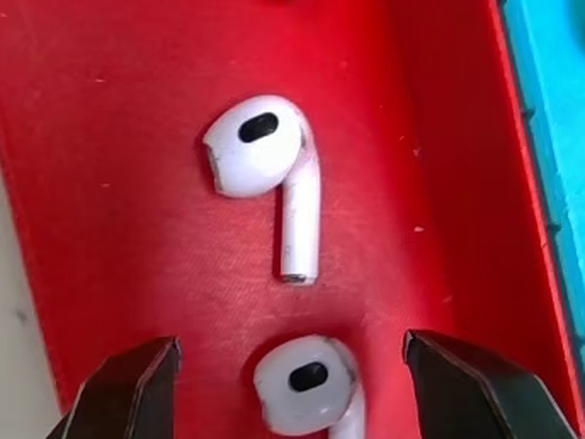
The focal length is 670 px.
1. is there a red tray here
Write 1 for yes and 0 for no.
1
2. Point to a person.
I don't see a person.
